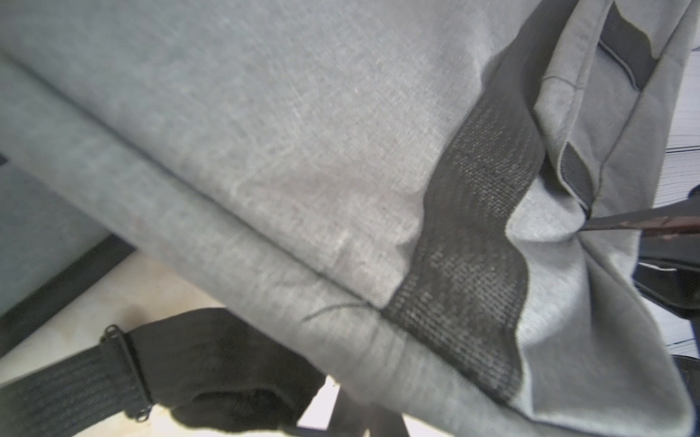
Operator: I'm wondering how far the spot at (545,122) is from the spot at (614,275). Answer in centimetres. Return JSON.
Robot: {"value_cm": 6}
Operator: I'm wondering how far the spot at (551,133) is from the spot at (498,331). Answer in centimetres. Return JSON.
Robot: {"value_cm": 8}
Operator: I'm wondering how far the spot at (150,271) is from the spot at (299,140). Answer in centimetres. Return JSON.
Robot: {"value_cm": 11}
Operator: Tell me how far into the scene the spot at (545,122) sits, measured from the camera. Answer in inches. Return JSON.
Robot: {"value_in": 4}
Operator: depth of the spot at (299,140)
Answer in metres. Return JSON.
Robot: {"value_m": 0.06}
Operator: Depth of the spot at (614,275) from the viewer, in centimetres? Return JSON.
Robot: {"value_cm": 9}
